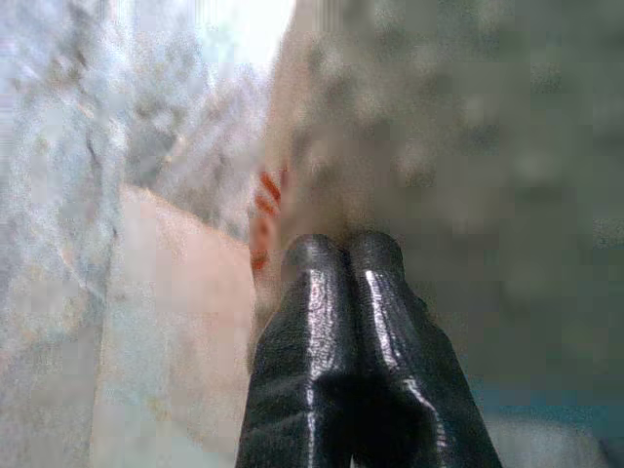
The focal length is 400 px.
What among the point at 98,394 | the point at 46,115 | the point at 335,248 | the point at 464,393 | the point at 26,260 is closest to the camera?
the point at 464,393

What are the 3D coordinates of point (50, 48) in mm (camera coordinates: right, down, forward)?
(-470, -329, 699)

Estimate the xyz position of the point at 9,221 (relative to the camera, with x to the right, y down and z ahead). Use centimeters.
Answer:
(-42.7, -1.8, 55.1)

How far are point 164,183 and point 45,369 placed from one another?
10.62 inches

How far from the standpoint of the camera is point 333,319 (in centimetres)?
6.4

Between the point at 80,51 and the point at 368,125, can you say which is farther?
the point at 80,51

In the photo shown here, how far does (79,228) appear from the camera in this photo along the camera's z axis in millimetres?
542

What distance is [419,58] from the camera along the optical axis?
0.094 metres

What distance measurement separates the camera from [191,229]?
1.747 ft

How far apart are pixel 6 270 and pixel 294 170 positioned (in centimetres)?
57.8

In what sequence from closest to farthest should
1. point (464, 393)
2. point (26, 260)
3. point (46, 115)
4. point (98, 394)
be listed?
point (464, 393), point (98, 394), point (26, 260), point (46, 115)

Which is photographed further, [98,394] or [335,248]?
[98,394]

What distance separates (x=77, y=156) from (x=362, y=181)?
2.061 ft

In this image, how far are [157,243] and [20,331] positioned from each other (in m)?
0.189

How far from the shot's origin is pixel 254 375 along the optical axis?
6.2 centimetres

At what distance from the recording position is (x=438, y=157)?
0.094m

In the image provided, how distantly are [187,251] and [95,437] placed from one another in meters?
0.228

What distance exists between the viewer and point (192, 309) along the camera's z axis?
1.596 feet

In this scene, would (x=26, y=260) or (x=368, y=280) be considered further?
(x=26, y=260)

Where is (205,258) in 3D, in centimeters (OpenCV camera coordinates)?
(-14.4, 3.1, 51.4)

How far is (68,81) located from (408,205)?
757 millimetres

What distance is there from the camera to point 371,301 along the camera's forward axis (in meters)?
0.068

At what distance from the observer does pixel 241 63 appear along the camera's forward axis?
659 mm
